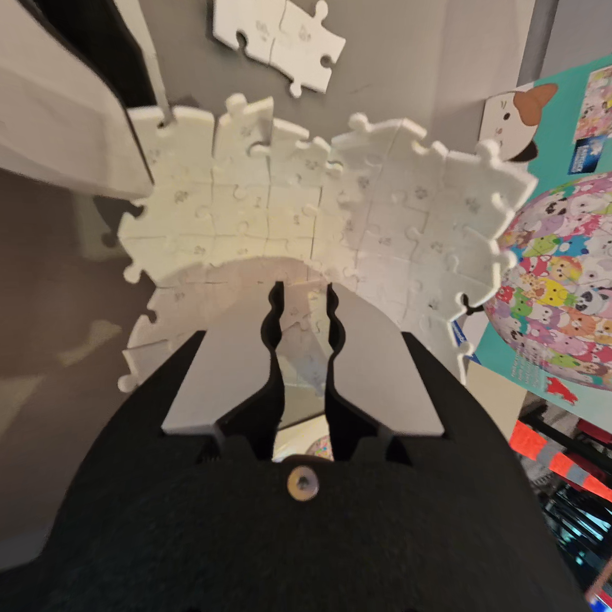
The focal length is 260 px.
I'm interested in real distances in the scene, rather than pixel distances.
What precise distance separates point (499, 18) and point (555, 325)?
0.194 meters

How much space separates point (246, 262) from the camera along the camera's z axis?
122 mm

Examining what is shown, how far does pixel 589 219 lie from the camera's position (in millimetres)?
140

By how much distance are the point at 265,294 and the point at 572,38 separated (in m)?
0.297

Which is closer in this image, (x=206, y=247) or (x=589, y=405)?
(x=206, y=247)

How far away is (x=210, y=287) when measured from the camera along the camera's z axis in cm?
11.8

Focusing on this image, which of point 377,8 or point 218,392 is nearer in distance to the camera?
point 218,392

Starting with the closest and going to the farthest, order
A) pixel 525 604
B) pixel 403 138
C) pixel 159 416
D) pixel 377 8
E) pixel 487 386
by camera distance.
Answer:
pixel 525 604, pixel 159 416, pixel 403 138, pixel 377 8, pixel 487 386

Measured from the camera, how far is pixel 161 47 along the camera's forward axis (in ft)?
0.330

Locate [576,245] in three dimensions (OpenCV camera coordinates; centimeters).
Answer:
(15.4, -3.4, 14.6)

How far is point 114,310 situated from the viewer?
122 millimetres

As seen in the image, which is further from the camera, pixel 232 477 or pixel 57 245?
pixel 57 245

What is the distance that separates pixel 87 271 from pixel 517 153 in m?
0.249

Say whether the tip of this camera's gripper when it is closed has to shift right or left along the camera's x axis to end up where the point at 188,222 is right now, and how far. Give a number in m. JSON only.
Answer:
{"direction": "left", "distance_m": 0.044}

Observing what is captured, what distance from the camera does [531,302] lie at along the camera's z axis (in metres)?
0.171

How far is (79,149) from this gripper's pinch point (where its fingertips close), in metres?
0.106

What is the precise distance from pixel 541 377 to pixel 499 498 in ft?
0.568

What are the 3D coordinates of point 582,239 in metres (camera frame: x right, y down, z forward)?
(0.155, -0.037, 0.144)

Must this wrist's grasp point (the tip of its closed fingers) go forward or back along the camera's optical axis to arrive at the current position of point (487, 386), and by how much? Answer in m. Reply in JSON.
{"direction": "forward", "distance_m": 0.171}

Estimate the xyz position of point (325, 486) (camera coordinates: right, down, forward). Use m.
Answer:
(0.004, 0.034, 0.049)

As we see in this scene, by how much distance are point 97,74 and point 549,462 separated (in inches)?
77.80

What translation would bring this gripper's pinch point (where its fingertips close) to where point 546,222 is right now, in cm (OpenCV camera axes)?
(14.7, -4.0, 1.3)

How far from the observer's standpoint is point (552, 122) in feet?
0.477

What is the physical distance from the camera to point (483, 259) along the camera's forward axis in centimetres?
8.9

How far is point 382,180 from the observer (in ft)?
0.319

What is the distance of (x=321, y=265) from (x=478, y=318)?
15.3 cm

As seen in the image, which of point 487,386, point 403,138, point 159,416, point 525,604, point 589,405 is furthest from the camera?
point 487,386
